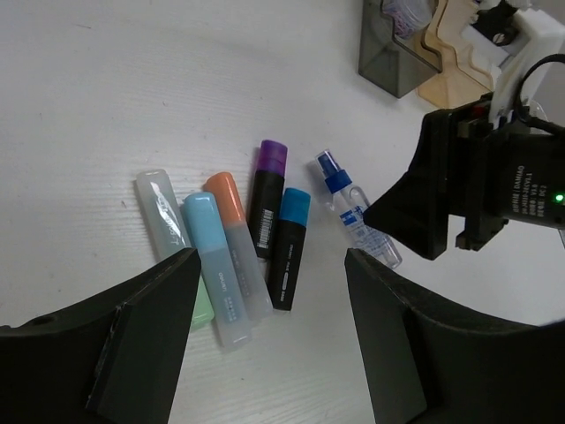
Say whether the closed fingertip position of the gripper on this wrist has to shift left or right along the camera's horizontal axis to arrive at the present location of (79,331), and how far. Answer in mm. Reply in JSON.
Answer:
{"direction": "left", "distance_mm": 33}

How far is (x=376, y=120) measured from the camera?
0.422m

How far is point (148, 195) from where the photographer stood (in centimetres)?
25.0

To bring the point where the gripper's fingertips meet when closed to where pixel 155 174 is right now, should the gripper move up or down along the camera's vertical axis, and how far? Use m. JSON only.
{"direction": "up", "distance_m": 0.048}

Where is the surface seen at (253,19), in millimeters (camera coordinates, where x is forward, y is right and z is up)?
(365, -33, 210)

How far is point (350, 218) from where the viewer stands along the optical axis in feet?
1.108

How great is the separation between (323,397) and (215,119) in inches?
10.05

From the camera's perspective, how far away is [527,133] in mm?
213

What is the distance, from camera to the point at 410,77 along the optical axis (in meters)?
0.414

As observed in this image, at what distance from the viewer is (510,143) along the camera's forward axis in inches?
8.24

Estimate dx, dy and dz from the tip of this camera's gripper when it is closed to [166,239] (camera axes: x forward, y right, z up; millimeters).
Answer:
(96, -79, 0)

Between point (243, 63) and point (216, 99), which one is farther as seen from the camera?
point (243, 63)

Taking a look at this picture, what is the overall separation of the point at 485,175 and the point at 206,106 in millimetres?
228

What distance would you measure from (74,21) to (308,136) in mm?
221

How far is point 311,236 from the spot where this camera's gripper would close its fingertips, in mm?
178

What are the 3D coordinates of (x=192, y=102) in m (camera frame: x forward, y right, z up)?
(0.301, -0.081, 0.101)

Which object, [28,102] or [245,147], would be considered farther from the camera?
[245,147]

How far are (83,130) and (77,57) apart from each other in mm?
61

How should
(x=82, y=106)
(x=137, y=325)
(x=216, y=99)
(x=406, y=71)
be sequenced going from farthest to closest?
1. (x=406, y=71)
2. (x=216, y=99)
3. (x=82, y=106)
4. (x=137, y=325)

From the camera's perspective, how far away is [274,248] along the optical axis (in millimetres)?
293

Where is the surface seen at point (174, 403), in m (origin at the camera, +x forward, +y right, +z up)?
(0.230, -0.074, -0.125)

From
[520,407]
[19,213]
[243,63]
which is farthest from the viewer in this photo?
[243,63]

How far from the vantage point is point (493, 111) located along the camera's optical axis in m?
0.201

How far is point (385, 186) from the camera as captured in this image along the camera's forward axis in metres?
0.395

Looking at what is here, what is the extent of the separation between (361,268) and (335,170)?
22.6cm

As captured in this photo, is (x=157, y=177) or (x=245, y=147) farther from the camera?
(x=245, y=147)

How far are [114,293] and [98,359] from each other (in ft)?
0.088
